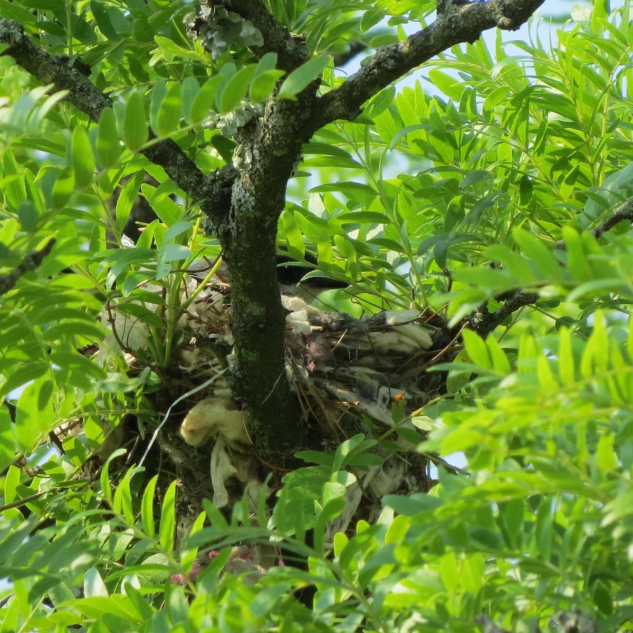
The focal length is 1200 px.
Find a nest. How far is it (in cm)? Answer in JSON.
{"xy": [320, 382], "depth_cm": 73.4}
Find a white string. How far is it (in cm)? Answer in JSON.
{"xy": [171, 406], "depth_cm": 67.3}
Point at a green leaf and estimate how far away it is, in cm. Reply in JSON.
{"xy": [34, 414], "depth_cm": 59.9}
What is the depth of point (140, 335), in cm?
71.8
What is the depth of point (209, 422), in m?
0.692
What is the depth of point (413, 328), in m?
0.766
